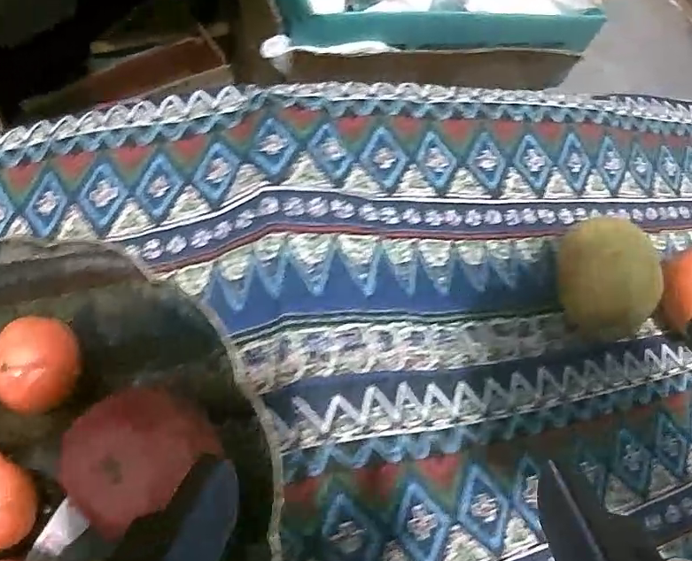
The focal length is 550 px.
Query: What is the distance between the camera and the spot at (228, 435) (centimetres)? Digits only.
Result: 20.9
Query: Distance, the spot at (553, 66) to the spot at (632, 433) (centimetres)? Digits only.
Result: 45.0
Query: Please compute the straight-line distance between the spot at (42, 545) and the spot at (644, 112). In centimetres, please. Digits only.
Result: 50.8
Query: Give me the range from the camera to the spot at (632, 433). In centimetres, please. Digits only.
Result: 28.0
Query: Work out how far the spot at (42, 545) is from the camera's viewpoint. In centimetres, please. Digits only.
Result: 20.8
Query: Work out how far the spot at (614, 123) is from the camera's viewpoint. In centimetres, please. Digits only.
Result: 36.9
